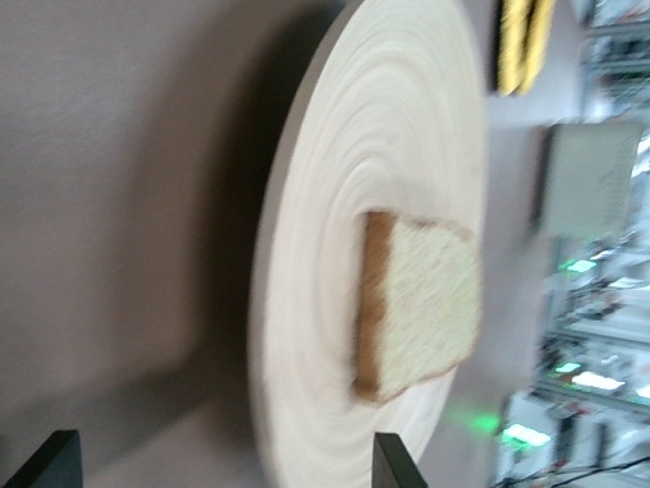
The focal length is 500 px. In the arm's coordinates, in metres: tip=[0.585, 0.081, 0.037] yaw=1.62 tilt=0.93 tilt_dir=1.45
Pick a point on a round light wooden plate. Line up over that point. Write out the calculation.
Round light wooden plate: at (386, 132)
Spot straight below the gripper: (143, 424)
Error right in the picture ~ 0.178 m
Error up in the picture ~ 0.112 m
Picture right, in the arm's axes = (cos(yaw), sin(yaw)) = (cos(1.62), sin(1.62)) = (-0.049, 0.999)
Picture up, in the arm's axes = (-sin(yaw), cos(yaw)) = (-0.999, -0.049)
Move = error right * picture right + error up * picture up = 0.178 * (-0.049, 0.999) + 0.112 * (-0.999, -0.049) = (-0.121, 0.172) m
Target = tip + move = (0.585, 0.081) + (-0.121, 0.172) = (0.464, 0.253) m
Distance to move = sqrt((-0.121)**2 + 0.172**2) = 0.210 m
Already lined up (within 0.02 m)? 0.210 >= 0.02, so no
